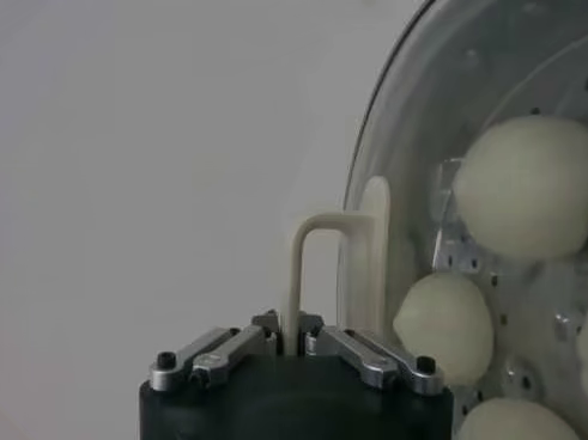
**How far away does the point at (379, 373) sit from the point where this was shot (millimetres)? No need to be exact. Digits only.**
150

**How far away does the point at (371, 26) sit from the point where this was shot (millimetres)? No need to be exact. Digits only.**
523

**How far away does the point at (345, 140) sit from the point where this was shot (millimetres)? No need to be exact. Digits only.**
520

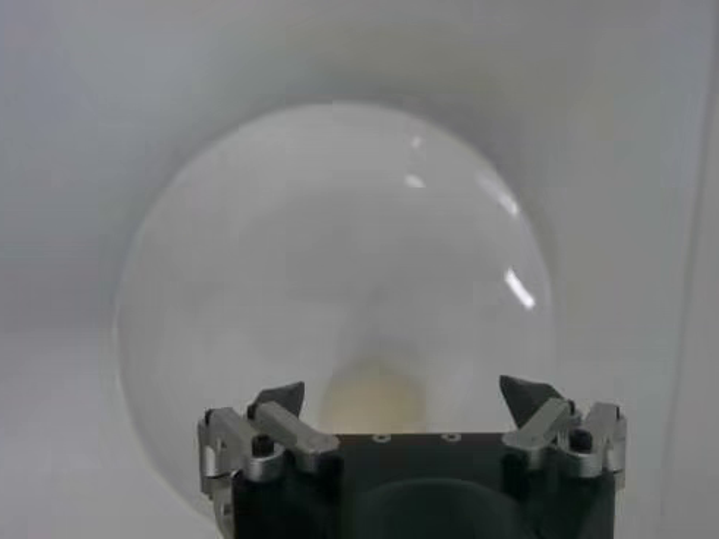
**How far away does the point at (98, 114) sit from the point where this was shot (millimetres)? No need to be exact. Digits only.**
318

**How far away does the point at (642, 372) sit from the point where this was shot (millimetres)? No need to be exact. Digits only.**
429

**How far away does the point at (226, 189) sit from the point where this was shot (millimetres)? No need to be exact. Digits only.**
321

